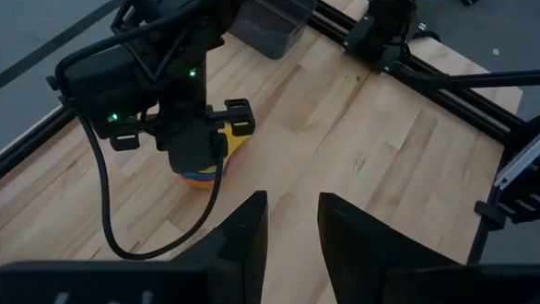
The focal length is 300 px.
Which is nearest the camera out of the dark grey basket at (269,23) and the spot at pixel (451,31)? Reply in plain English.
=> The dark grey basket at (269,23), by the look of it.
Camera distance of the spot at pixel (29,84)? Reply in plain English.
=> Roughly 1490 millimeters.
What is the distance between the camera and the spot at pixel (18,97)? Reply in plain English.
=> 1455 millimeters or so.
